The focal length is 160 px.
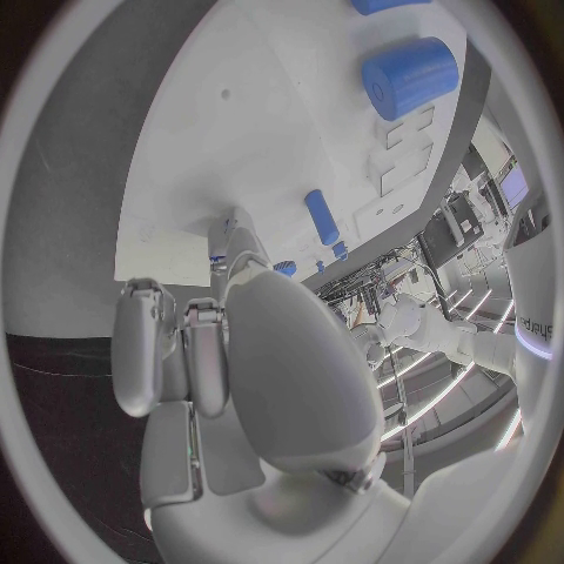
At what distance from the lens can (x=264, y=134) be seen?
0.080 meters

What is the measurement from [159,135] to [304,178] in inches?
4.18

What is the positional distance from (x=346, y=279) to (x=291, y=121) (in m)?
0.685

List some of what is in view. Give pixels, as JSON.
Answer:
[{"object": "big cylinder", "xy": [409, 76]}]

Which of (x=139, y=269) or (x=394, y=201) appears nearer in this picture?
(x=139, y=269)

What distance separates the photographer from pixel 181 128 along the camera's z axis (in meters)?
0.058

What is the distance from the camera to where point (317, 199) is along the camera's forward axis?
0.416 ft

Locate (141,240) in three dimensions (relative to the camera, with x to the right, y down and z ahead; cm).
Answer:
(-11.6, -2.9, 10.6)

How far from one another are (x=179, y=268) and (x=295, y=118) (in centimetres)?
16.9

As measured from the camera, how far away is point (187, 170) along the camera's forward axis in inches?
3.09

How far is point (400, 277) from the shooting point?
0.875 metres

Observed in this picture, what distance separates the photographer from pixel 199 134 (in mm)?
65

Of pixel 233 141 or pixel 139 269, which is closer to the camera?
pixel 233 141

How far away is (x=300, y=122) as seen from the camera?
0.258 ft

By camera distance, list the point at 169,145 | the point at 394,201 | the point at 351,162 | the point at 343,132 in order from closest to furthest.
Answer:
the point at 169,145
the point at 343,132
the point at 351,162
the point at 394,201

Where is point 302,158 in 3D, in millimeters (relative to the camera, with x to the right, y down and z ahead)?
(19, -73, 102)

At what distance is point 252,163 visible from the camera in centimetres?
9.3

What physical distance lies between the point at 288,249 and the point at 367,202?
0.127 m
